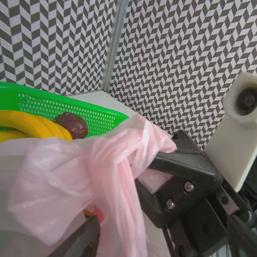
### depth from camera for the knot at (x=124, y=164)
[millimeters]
approximately 73 millimeters

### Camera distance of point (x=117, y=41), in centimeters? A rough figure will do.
approximately 78 centimeters

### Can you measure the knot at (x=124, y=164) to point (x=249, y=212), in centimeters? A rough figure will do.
approximately 9 centimeters

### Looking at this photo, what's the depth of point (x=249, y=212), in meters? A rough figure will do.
approximately 0.08 meters

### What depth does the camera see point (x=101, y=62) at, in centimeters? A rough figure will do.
approximately 80 centimeters

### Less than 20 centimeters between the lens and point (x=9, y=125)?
no

